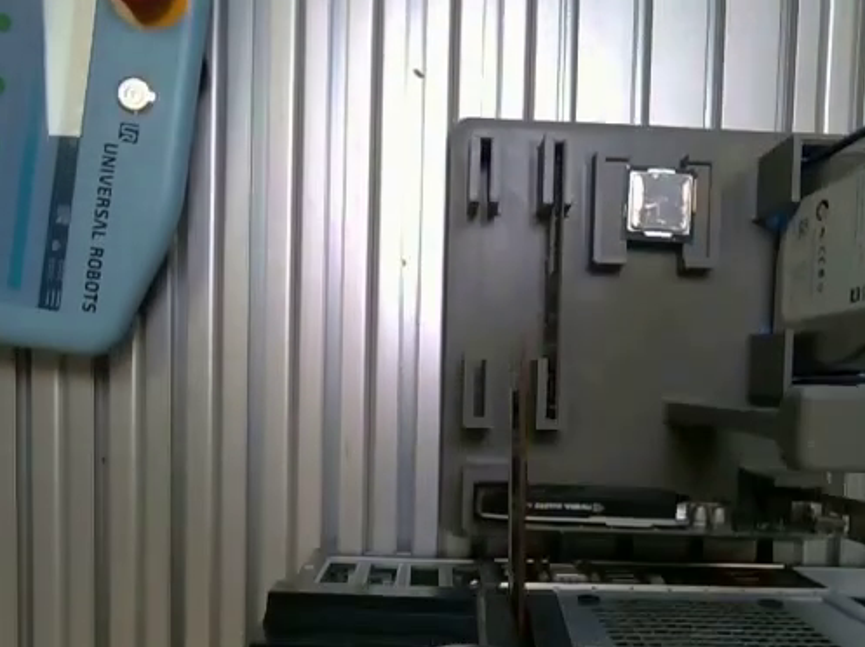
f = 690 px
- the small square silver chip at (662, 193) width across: 3.4 centimeters
